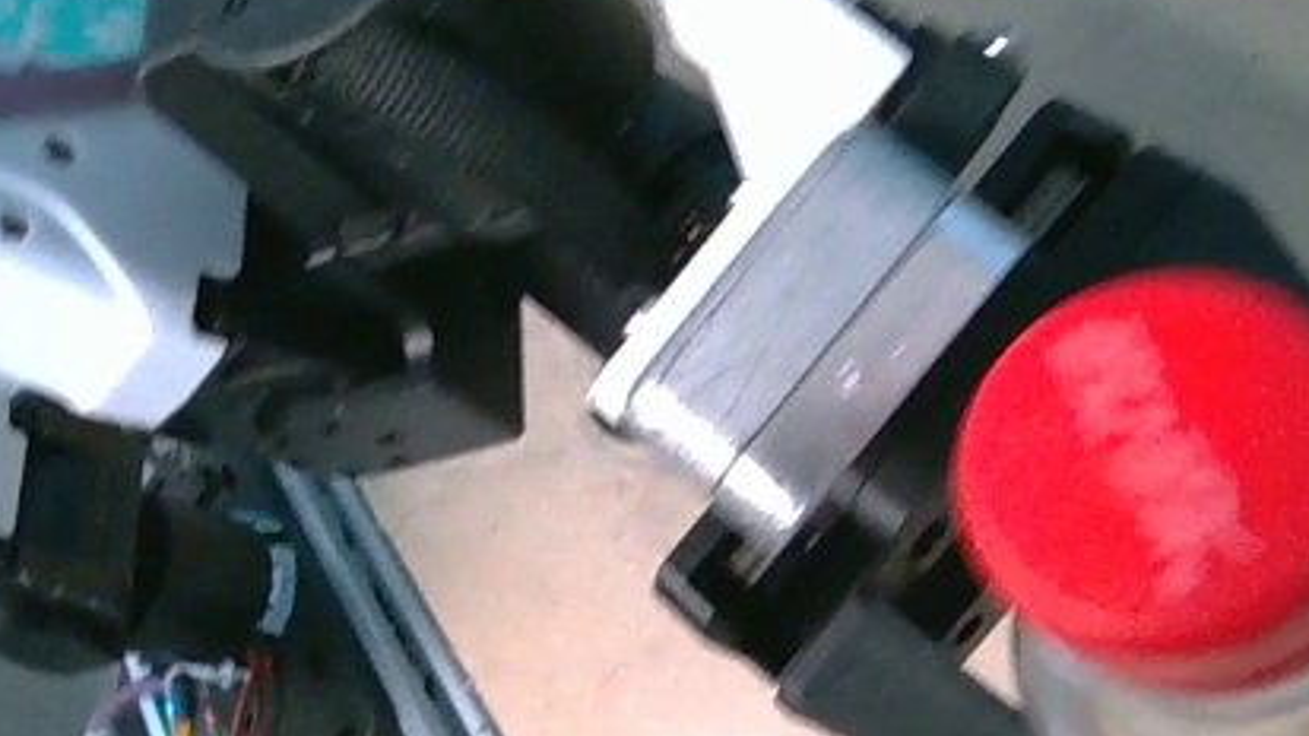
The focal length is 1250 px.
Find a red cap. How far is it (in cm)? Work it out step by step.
Pixel: (1174, 474)
Endpoints: (1093, 657), (1276, 291)
Size in pixels = √((1276 − 1093)² + (657 − 291)²) = 409 px
Real size ≈ 2.8 cm
Depth = focal length × real size ÷ size in pixels = 1250 × 2.8 ÷ 409 = 8.6 cm
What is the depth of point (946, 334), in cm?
12.5
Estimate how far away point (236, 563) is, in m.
0.470
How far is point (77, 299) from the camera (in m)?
0.234
